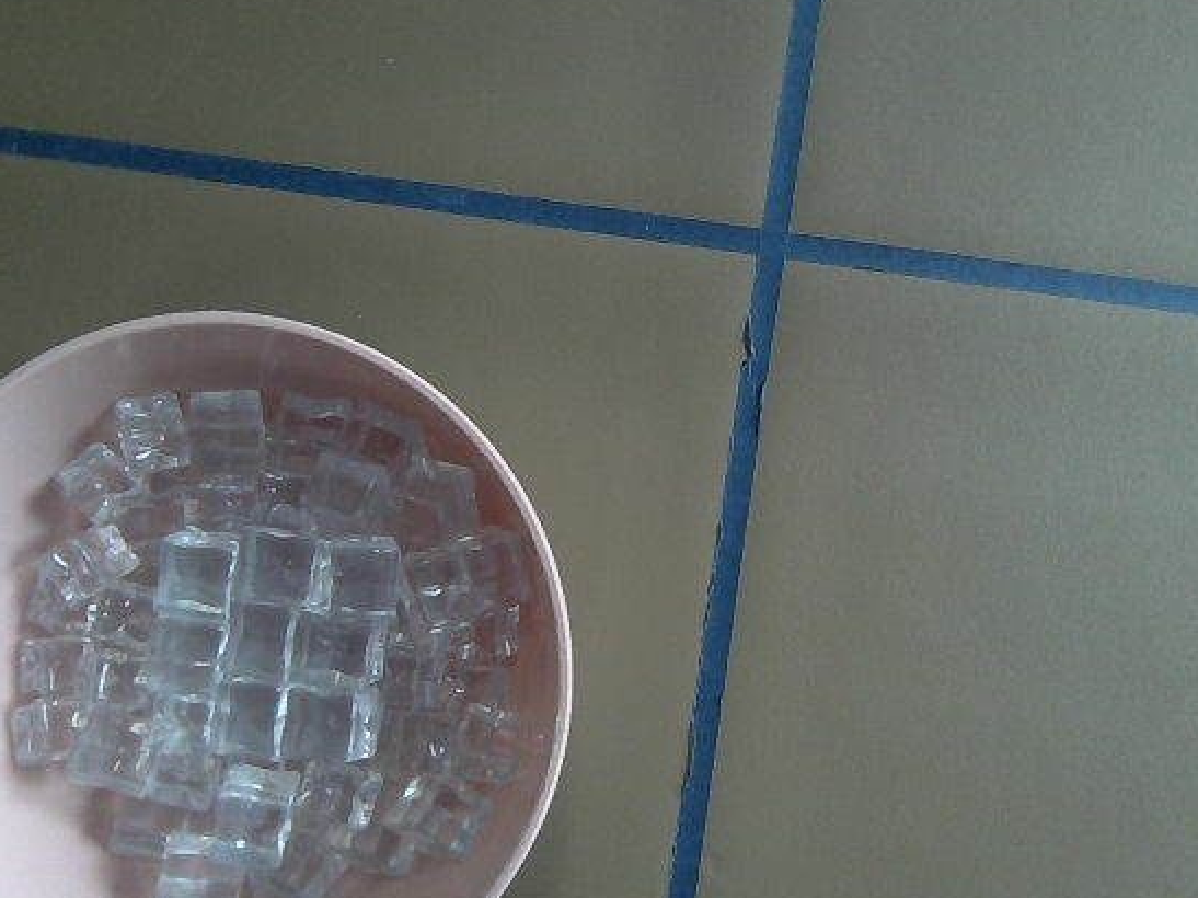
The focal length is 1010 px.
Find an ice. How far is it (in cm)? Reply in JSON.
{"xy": [150, 426], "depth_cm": 32.4}
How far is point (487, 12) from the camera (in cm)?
38.4
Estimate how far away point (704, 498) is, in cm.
37.7
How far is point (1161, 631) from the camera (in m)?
0.375
